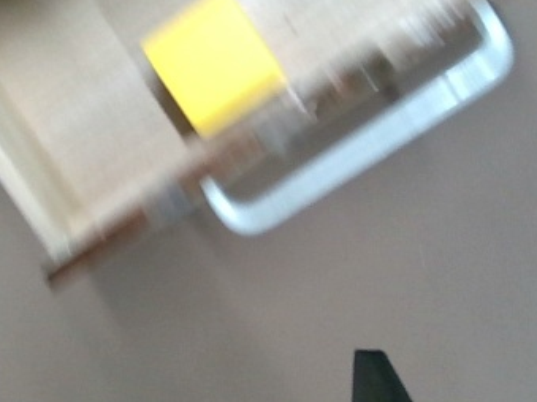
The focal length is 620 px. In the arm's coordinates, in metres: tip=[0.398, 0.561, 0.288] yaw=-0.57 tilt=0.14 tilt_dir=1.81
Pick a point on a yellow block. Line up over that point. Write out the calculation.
Yellow block: pixel (211, 60)
Where the gripper would land: (242, 214)
Error right in the image ≈ -0.004 m
Error up in the image ≈ 0.095 m
Image right, in the arm's axes = (cos(yaw), sin(yaw)) = (cos(-0.57), sin(-0.57)) = (0.842, -0.540)
Image up, in the arm's axes = (-sin(yaw), cos(yaw)) = (0.540, 0.842)
Move = error right * image right + error up * image up = -0.004 * (0.842, -0.540) + 0.095 * (0.540, 0.842) = (0.048, 0.082) m
Goal = tip + move = (0.398, 0.561) + (0.048, 0.082) = (0.446, 0.643) m
Distance to move = sqrt(0.048^2 + 0.082^2) = 0.095 m
Already lined up (within 0.02 m)? 0.095 >= 0.02, so no
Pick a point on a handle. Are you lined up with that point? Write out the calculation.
Handle: pixel (350, 168)
Where the gripper would land: (242, 214)
Error right in the image ≈ 0.062 m
Error up in the image ≈ 0.044 m
Image right, in the arm's axes = (cos(yaw), sin(yaw)) = (cos(-0.57), sin(-0.57)) = (0.842, -0.540)
Image up, in the arm's axes = (-sin(yaw), cos(yaw)) = (0.540, 0.842)
Move = error right * image right + error up * image up = 0.062 * (0.842, -0.540) + 0.044 * (0.540, 0.842) = (0.076, 0.004) m
Goal = tip + move = (0.398, 0.561) + (0.076, 0.004) = (0.474, 0.565) m
Distance to move = sqrt(0.076^2 + 0.004^2) = 0.076 m
Lined up (within 0.02 m)? 0.076 >= 0.02, so no
